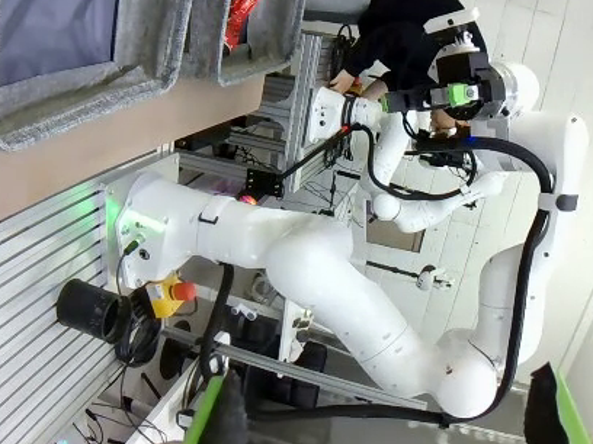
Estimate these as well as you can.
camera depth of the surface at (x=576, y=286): 3447mm
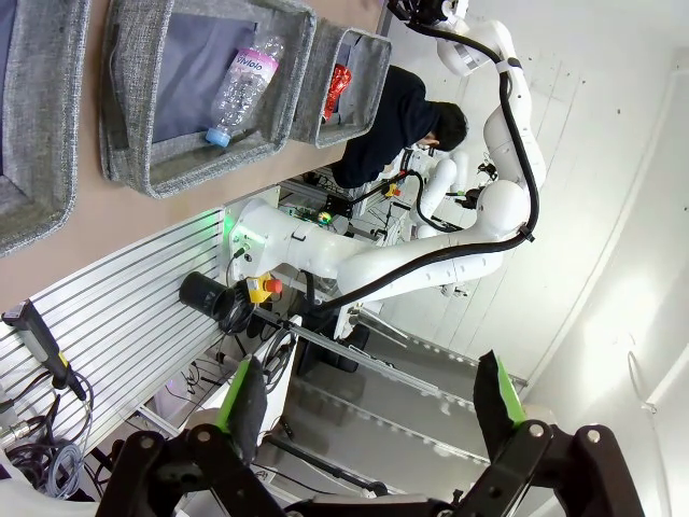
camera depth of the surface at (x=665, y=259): 2020mm
